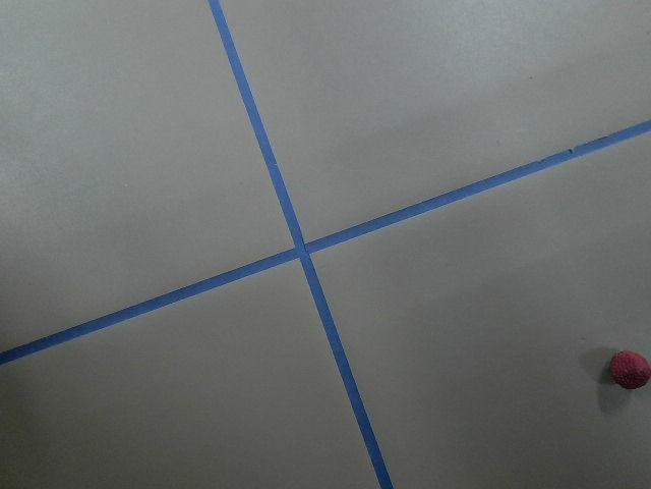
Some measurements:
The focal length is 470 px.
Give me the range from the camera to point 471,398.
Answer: It's roughly 41.1 cm from the lens.
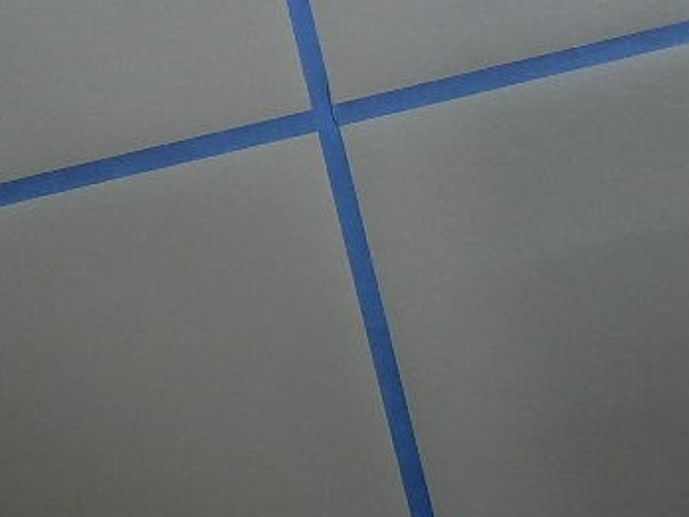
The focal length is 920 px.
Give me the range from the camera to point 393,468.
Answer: It's roughly 40.0 cm from the lens.
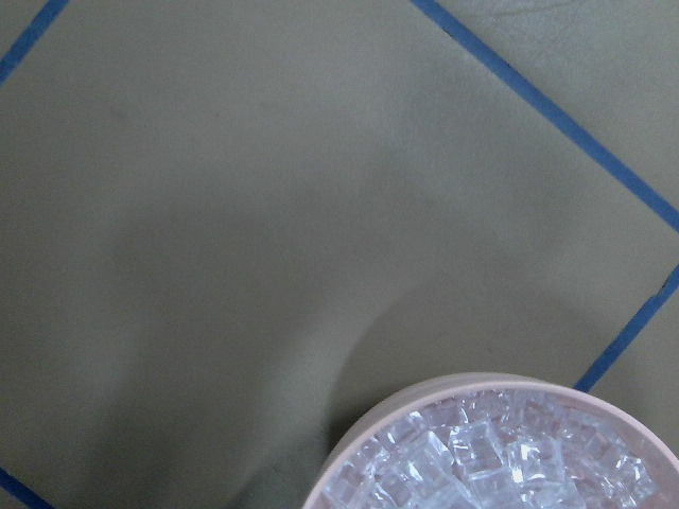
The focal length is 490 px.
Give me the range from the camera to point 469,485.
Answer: It's roughly 26.4 cm from the lens.
